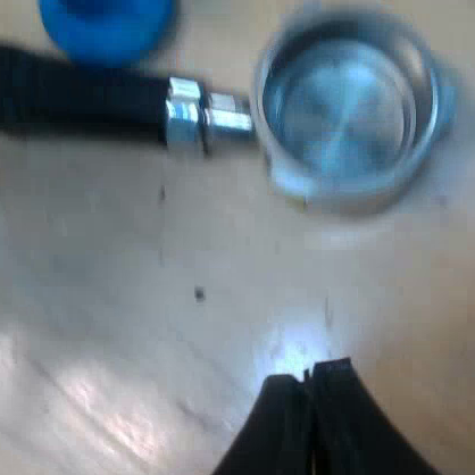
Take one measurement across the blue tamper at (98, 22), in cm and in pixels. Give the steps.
Physical size ≈ 4.6 cm
Edges: (42, 22), (174, 22)
Size in pixels = 174 − 42 = 132 px
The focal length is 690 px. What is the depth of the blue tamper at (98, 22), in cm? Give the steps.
Distance from the camera = focal length × physical size / size in pixels = 690 × 4.6 / 132 = 24.0 cm
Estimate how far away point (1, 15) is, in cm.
26.5
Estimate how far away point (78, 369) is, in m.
0.251
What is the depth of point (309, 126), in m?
0.236
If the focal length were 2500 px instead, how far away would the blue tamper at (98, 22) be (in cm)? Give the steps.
Distance from the camera = focal length × physical size / size in pixels = 2500 × 4.6 / 132 = 87.1 cm
